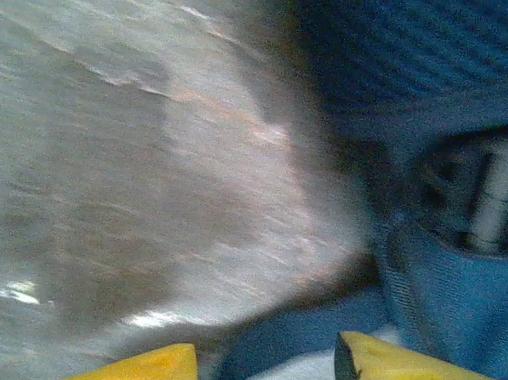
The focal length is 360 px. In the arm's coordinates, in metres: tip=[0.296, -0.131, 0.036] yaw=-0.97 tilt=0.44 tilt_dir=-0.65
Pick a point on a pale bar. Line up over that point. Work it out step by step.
Pale bar: at (495, 196)
Where the gripper would land: (231, 302)
Offset right in the picture ≈ 0.055 m
Offset up in the picture ≈ 0.040 m
Picture right, in the arm's axes = (cos(yaw), sin(yaw)) = (cos(-0.97), sin(-0.97)) = (0.565, -0.825)
Picture up, in the arm's axes = (-sin(yaw), cos(yaw)) = (0.825, 0.565)
Move = offset right × picture right + offset up × picture up = 0.055 × (0.565, -0.825) + 0.040 × (0.825, 0.565) = (0.064, -0.023) m
New position = tip + move = (0.296, -0.131) + (0.064, -0.023) = (0.360, -0.154) m
Length of the move = √(0.064² + (-0.023)²) = 0.068 m
Lined up before moving (within 0.02 m)? 0.068 ≥ 0.02, so no
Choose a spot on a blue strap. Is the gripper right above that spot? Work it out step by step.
Blue strap: at (282, 328)
Where the gripper would land: (231, 302)
Offset right in the picture ≈ 0.017 m
Offset up in the picture ≈ -0.013 m
Picture right, in the arm's axes = (cos(yaw), sin(yaw)) = (cos(-0.97), sin(-0.97)) = (0.565, -0.825)
Picture up, in the arm's axes = (-sin(yaw), cos(yaw)) = (0.825, 0.565)
Move = offset right × picture right + offset up × picture up = 0.017 × (0.565, -0.825) + (-0.013) × (0.825, 0.565) = (-0.001, -0.021) m
New position = tip + move = (0.296, -0.131) + (-0.001, -0.021) = (0.295, -0.152) m
Length of the move = √((-0.001)² + (-0.021)²) = 0.021 m
Lined up (within 0.02 m)? 0.021 ≥ 0.02, so no
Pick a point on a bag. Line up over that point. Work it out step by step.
Bag: at (465, 299)
Where the gripper would land: (231, 302)
Offset right in the picture ≈ 0.067 m
Offset up in the picture ≈ 0.002 m
Picture right, in the arm's axes = (cos(yaw), sin(yaw)) = (cos(-0.97), sin(-0.97)) = (0.565, -0.825)
Picture up, in the arm's axes = (-sin(yaw), cos(yaw)) = (0.825, 0.565)
Move = offset right × picture right + offset up × picture up = 0.067 × (0.565, -0.825) + 0.002 × (0.825, 0.565) = (0.040, -0.054) m
New position = tip + move = (0.296, -0.131) + (0.040, -0.054) = (0.336, -0.185) m
Length of the move = √(0.040² + (-0.054)²) = 0.067 m
Lined up before moving (within 0.02 m)? 0.067 ≥ 0.02, so no
